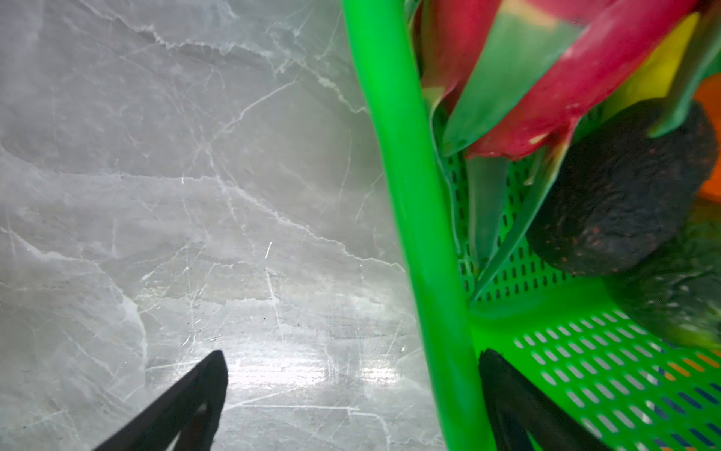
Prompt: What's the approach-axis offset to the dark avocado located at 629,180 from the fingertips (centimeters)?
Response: 5 centimeters

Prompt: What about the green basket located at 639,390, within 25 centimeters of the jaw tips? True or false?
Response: True

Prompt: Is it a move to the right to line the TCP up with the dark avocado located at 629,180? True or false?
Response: True

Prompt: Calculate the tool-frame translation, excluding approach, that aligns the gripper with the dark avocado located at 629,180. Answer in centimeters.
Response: 13 centimeters right, 5 centimeters up

